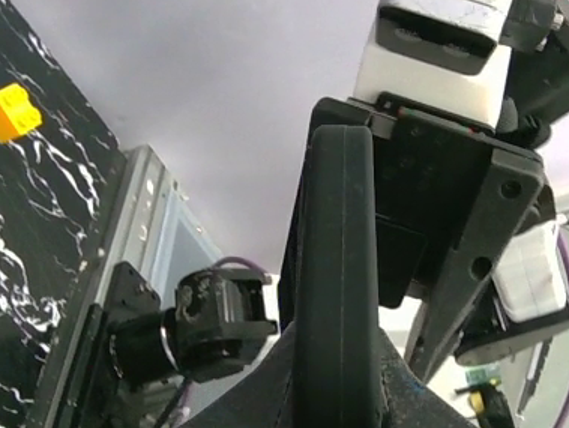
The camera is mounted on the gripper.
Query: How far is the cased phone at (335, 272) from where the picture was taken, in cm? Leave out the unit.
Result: 9.1
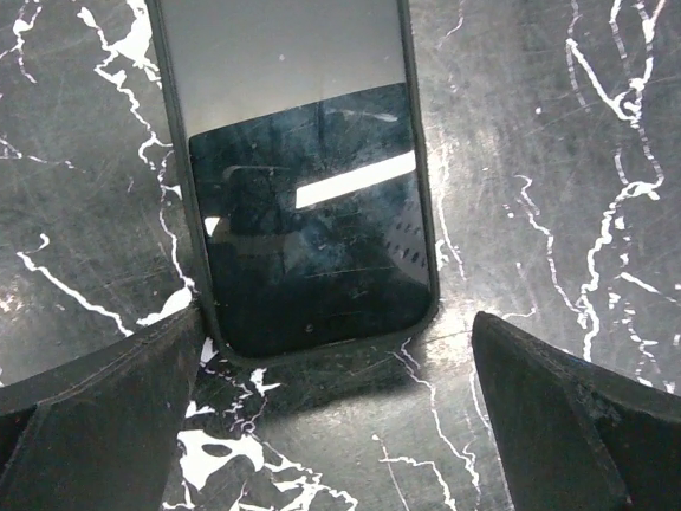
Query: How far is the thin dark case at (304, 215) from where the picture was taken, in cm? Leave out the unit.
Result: 15.2
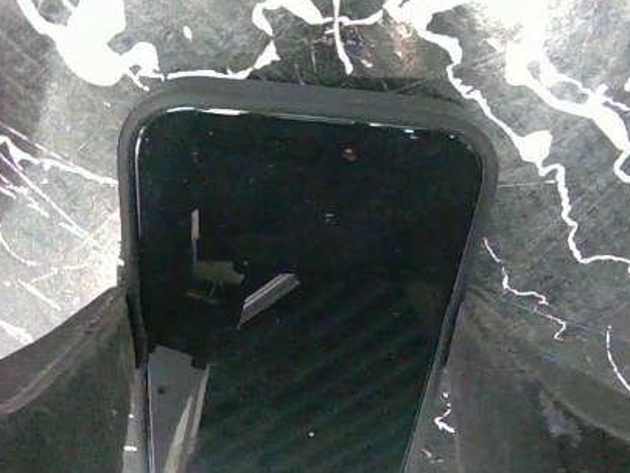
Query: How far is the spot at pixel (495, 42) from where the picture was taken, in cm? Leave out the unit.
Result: 11.8
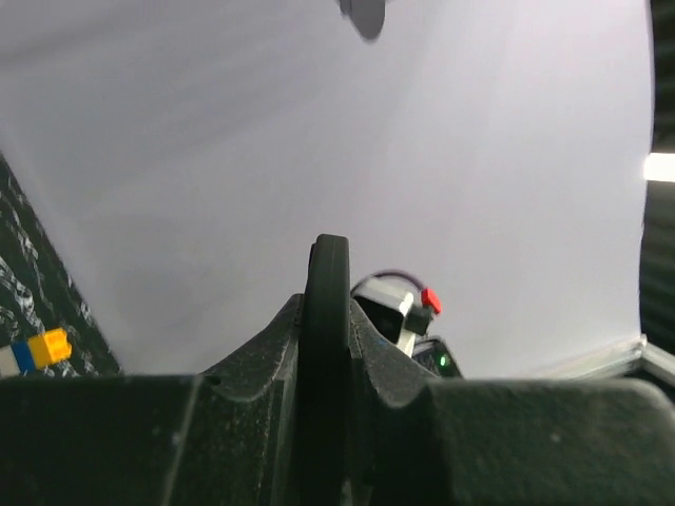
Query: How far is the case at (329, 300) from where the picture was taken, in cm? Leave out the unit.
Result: 11.3
